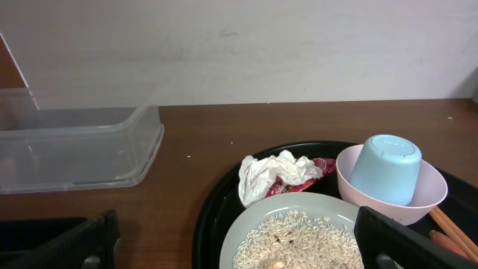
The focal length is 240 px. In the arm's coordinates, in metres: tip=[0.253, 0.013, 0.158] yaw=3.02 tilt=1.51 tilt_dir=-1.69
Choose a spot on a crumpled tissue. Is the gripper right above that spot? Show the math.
Crumpled tissue: pixel (272, 173)
Where the gripper would land: below the image
Gap right in the image ≈ 0.044 m
Gap up in the image ≈ 0.204 m
Image right, in the arm's axes = (cos(yaw), sin(yaw)) = (cos(3.02), sin(3.02)) = (-0.993, 0.121)
Image up, in the arm's axes = (-sin(yaw), cos(yaw)) = (-0.121, -0.993)
Move = gap right · image right + gap up · image up = 0.044 · (-0.993, 0.121) + 0.204 · (-0.121, -0.993) = (-0.068, -0.197) m
Goal = tip + move = (0.253, 0.013) + (-0.068, -0.197) = (0.185, -0.184) m
Length of the move = √((-0.068)² + (-0.197)²) = 0.208 m
Lined up (within 0.02 m)? 0.208 ≥ 0.02, so no
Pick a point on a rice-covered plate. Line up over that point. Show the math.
Rice-covered plate: pixel (314, 201)
Where the gripper would land: below the image
Gap right in the image ≈ 0.090 m
Gap up in the image ≈ 0.158 m
Image right, in the arm's axes = (cos(yaw), sin(yaw)) = (cos(3.02), sin(3.02)) = (-0.993, 0.121)
Image up, in the arm's axes = (-sin(yaw), cos(yaw)) = (-0.121, -0.993)
Move = gap right · image right + gap up · image up = 0.090 · (-0.993, 0.121) + 0.158 · (-0.121, -0.993) = (-0.108, -0.146) m
Goal = tip + move = (0.253, 0.013) + (-0.108, -0.146) = (0.145, -0.133) m
Length of the move = √((-0.108)² + (-0.146)²) = 0.182 m
Lined up before the move (within 0.02 m)? 0.182 ≥ 0.02, so no
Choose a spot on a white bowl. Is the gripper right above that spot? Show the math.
White bowl: pixel (432, 192)
Where the gripper would land: below the image
Gap right in the image ≈ 0.224 m
Gap up in the image ≈ 0.145 m
Image right, in the arm's axes = (cos(yaw), sin(yaw)) = (cos(3.02), sin(3.02)) = (-0.993, 0.121)
Image up, in the arm's axes = (-sin(yaw), cos(yaw)) = (-0.121, -0.993)
Move = gap right · image right + gap up · image up = 0.224 · (-0.993, 0.121) + 0.145 · (-0.121, -0.993) = (-0.240, -0.117) m
Goal = tip + move = (0.253, 0.013) + (-0.240, -0.117) = (0.013, -0.104) m
Length of the move = √((-0.240)² + (-0.117)²) = 0.267 m
Lined up (within 0.02 m)? 0.267 ≥ 0.02, so no
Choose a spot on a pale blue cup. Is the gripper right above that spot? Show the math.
Pale blue cup: pixel (385, 168)
Where the gripper would land: below the image
Gap right in the image ≈ 0.163 m
Gap up in the image ≈ 0.152 m
Image right, in the arm's axes = (cos(yaw), sin(yaw)) = (cos(3.02), sin(3.02)) = (-0.993, 0.121)
Image up, in the arm's axes = (-sin(yaw), cos(yaw)) = (-0.121, -0.993)
Move = gap right · image right + gap up · image up = 0.163 · (-0.993, 0.121) + 0.152 · (-0.121, -0.993) = (-0.180, -0.131) m
Goal = tip + move = (0.253, 0.013) + (-0.180, -0.131) = (0.073, -0.118) m
Length of the move = √((-0.180)² + (-0.131)²) = 0.223 m
Lined up (within 0.02 m)? 0.223 ≥ 0.02, so no
